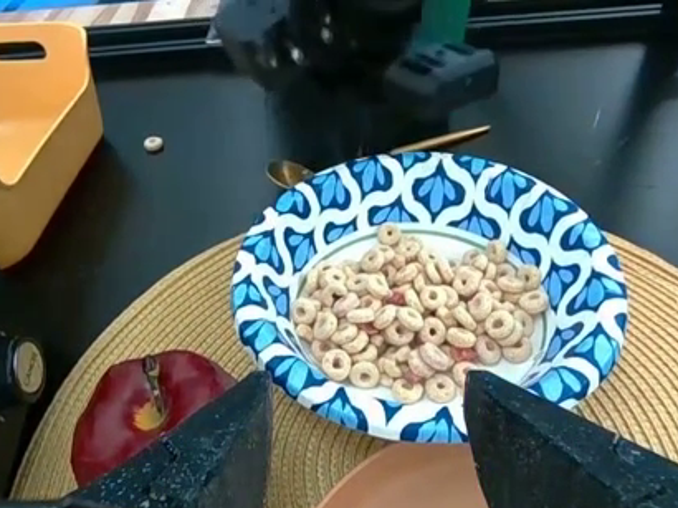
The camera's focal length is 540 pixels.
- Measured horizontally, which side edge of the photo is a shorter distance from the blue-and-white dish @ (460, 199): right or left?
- Right
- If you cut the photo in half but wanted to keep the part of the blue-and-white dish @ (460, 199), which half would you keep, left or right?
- Right
